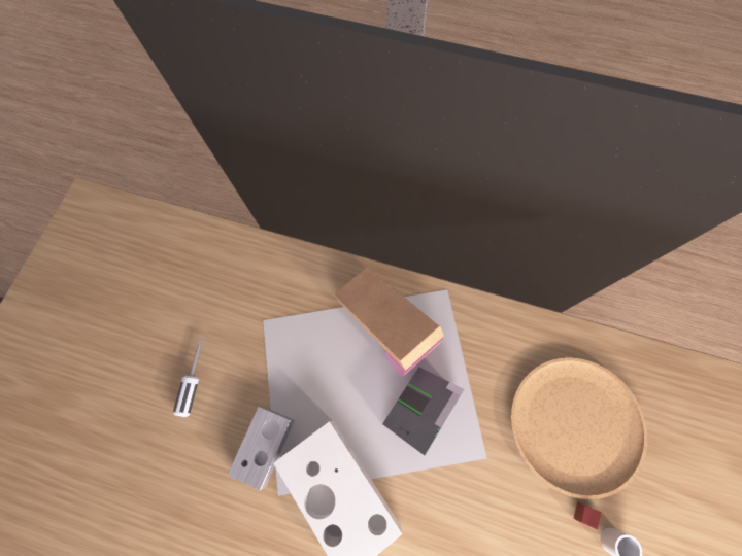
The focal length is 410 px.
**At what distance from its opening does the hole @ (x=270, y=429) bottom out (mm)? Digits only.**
4

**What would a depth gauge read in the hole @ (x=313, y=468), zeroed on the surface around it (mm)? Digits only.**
20

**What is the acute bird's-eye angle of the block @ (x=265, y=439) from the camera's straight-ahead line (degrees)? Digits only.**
25

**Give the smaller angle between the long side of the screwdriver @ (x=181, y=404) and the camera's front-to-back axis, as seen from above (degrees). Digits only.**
12

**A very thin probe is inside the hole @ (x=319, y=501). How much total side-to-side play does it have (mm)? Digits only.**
41

